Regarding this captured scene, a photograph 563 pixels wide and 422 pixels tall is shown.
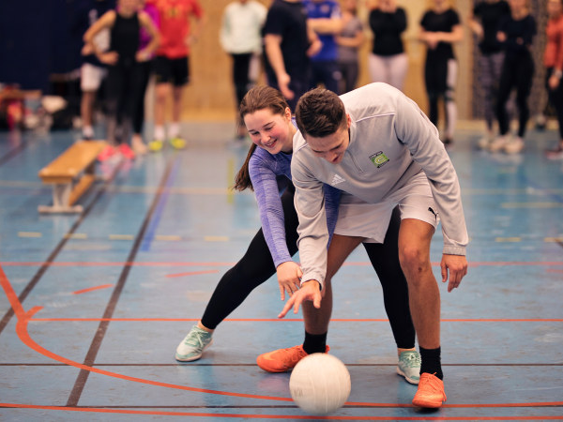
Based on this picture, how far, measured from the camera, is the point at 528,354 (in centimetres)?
406

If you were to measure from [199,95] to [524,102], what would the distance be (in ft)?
22.9

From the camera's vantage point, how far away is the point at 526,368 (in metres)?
3.87

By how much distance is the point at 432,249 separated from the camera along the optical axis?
6.33 metres

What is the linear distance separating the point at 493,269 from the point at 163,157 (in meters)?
6.04

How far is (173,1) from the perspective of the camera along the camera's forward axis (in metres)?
11.4

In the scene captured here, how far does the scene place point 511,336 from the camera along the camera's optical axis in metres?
4.32

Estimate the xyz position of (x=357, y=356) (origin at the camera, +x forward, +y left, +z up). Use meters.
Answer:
(4.06, -0.34, -0.66)

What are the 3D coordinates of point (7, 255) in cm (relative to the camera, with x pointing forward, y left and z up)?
(596, 181, -30)

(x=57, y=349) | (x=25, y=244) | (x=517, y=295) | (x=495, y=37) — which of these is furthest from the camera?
(x=495, y=37)

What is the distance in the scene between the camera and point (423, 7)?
15732mm

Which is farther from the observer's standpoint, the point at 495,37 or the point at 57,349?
the point at 495,37

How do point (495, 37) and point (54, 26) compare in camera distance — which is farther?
point (54, 26)

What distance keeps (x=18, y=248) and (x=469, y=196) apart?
4.13m

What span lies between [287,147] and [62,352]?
4.67ft

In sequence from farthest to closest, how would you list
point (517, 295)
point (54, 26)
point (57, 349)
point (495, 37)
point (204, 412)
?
point (54, 26) > point (495, 37) > point (517, 295) > point (57, 349) > point (204, 412)

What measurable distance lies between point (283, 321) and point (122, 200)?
3759mm

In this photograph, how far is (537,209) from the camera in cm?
764

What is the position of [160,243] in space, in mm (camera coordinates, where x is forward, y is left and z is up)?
(6386, 855, -230)

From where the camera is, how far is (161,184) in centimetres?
894

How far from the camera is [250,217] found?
7.35m

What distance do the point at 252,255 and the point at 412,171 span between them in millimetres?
775

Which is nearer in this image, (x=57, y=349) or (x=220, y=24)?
(x=57, y=349)
